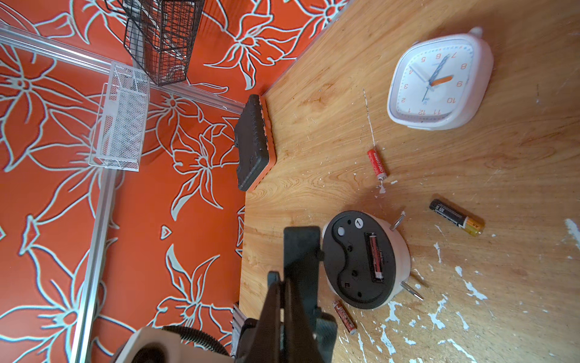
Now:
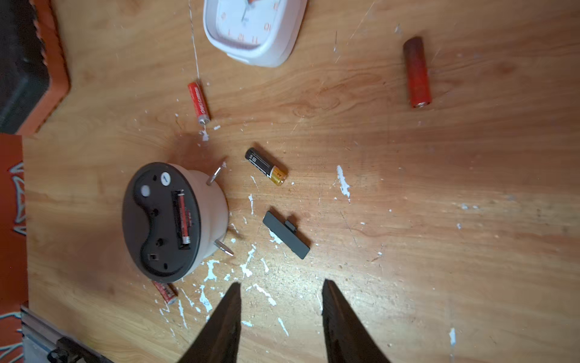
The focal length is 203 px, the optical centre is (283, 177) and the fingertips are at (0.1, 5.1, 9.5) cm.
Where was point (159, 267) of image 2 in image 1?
[353, 294]
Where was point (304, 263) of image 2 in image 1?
[525, 330]
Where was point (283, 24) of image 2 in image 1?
[472, 95]
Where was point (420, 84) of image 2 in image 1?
out of view
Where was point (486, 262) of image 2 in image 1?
out of view
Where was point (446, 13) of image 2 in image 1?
out of view
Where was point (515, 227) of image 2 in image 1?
out of view
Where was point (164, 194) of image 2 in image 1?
[357, 235]
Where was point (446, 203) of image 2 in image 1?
out of view
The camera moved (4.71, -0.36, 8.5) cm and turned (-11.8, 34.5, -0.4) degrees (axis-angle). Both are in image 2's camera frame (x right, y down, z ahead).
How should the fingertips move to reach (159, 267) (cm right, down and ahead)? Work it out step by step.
Same point in image 1: (353, 294)
Lens distortion: small
With the camera's turn undone = (353, 294) rotated by (11.8, -34.5, 0.4) degrees = (225, 241)
Parallax in x = 225 - 159 = 66 px
Pixels from centre = 225 - 283 = -58 px
Depth = (focal length · move right - pixels from centre · move ahead) / parallax = (203 · 4.71 - (-58) · 8.5) / 66 = (956.13 - (-493)) / 66 = 1449.13 / 66 = 22.0 cm
Right of the camera ≈ -13.4 cm
Down from the camera ≈ 9.1 cm
Offset = (right, down, depth) - fingertips = (-13.4, 9.1, 22.0) - (0.1, 5.1, 9.5) = (-13.5, 4.0, 12.5) cm
Between the fingers? no
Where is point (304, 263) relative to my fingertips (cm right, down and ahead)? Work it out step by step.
Same point in image 1: (525, 330)
Lens distortion: small
With the camera's turn undone = (525, 330) rotated by (11.8, -34.5, 0.4) degrees = (330, 237)
Parallax in x = 330 - 304 = 26 px
Pixels from centre = 330 - 283 = 47 px
Depth = (focal length · move right - pixels from centre · move ahead) / parallax = (203 · 4.71 - 47 · 8.5) / 26 = (956.13 - 399.5) / 26 = 556.63 / 26 = 21.4 cm
Right of the camera ≈ 2.1 cm
Down from the camera ≈ 8.4 cm
Offset = (right, down, depth) - fingertips = (2.1, 8.4, 21.4) - (0.1, 5.1, 9.5) = (2.0, 3.3, 11.9) cm
Between the fingers? no
